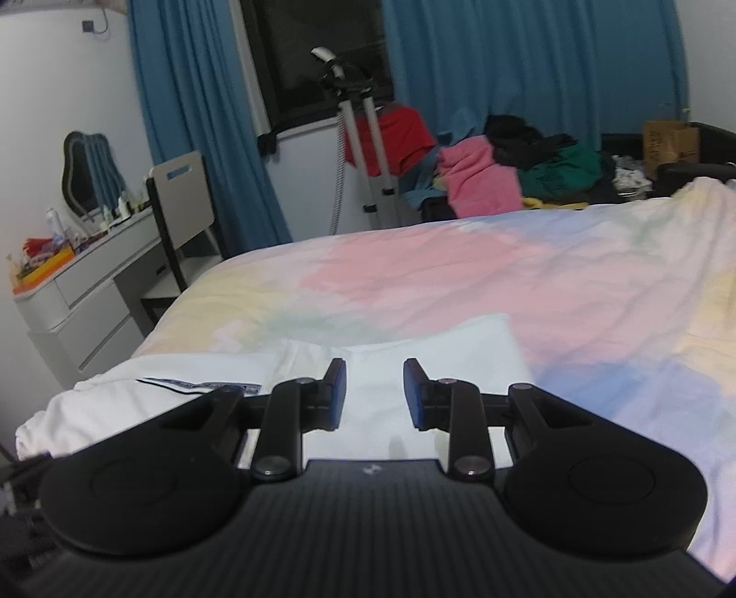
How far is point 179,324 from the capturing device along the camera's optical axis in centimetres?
56.4

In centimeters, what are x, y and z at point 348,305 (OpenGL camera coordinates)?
(-4.2, -2.2, -54.0)

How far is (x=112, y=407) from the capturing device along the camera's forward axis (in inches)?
13.55

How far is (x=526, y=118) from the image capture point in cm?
138.8

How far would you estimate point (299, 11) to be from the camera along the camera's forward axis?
138.1 cm

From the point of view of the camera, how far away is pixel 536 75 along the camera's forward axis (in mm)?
1262

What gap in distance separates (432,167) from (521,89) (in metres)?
0.627

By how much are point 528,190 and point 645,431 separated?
1086 mm

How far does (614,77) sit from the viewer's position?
1124mm

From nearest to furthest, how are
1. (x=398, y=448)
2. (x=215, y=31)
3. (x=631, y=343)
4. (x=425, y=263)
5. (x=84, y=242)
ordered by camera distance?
(x=398, y=448)
(x=631, y=343)
(x=425, y=263)
(x=84, y=242)
(x=215, y=31)

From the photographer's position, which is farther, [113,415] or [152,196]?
[152,196]

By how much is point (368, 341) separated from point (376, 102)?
4.083ft

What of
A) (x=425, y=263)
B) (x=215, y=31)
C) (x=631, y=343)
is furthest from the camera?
(x=215, y=31)

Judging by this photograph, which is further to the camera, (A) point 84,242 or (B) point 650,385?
(A) point 84,242

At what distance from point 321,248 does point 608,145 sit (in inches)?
60.32

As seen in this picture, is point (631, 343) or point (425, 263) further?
point (425, 263)

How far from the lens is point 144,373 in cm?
42.4

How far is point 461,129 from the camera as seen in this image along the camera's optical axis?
142.6cm

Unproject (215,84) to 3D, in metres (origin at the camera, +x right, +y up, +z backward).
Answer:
(-0.873, 1.126, -1.475)

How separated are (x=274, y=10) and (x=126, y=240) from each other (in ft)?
4.832

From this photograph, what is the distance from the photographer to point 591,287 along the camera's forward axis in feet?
1.407

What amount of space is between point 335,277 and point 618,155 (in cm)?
158.3

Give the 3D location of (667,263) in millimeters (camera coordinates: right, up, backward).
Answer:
(490, 46, -416)
